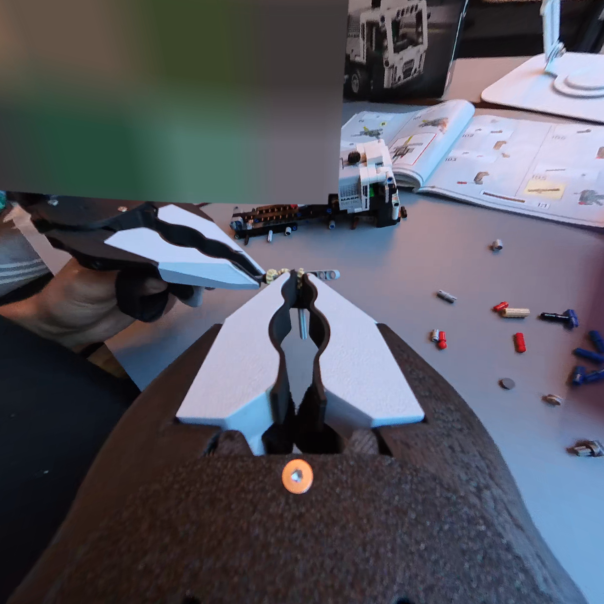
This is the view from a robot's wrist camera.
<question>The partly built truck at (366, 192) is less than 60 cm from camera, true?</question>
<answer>yep</answer>
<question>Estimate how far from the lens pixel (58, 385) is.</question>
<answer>Approximately 17.8 cm.</answer>
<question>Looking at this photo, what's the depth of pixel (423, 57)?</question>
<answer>Maybe 39.6 cm.</answer>
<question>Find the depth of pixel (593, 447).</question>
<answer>Pixel (593, 447) sits about 15.3 cm away.</answer>
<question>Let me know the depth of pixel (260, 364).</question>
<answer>Around 7.9 cm.</answer>
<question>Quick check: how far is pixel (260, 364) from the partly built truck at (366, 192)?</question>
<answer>About 24.1 cm, straight-line.</answer>
